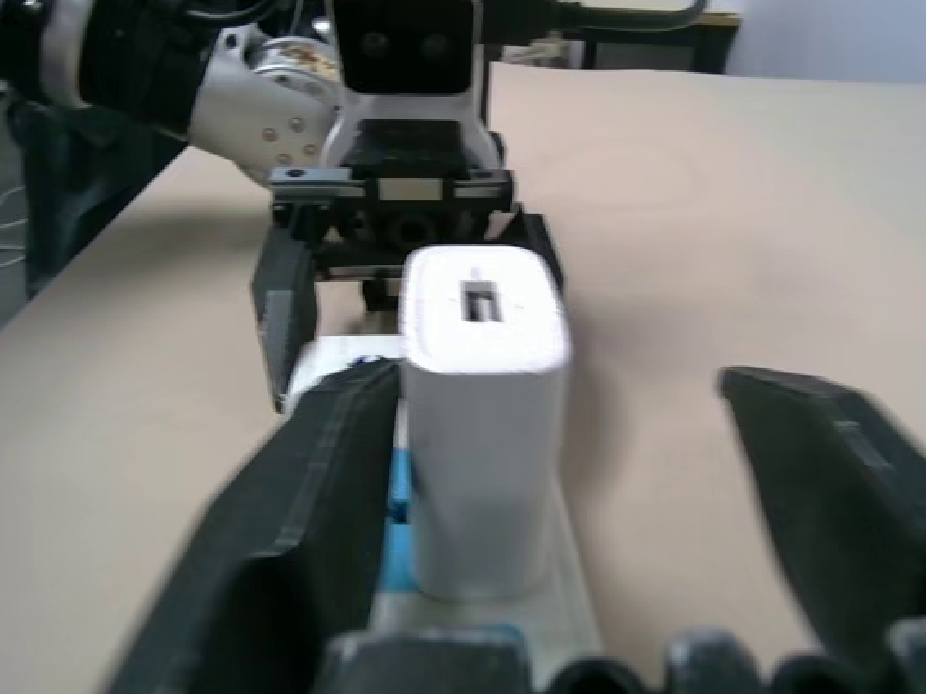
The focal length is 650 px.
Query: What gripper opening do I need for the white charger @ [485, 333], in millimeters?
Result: 23 mm.
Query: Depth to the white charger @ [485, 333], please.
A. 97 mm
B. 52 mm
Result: A
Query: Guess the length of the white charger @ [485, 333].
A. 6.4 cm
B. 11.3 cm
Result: A
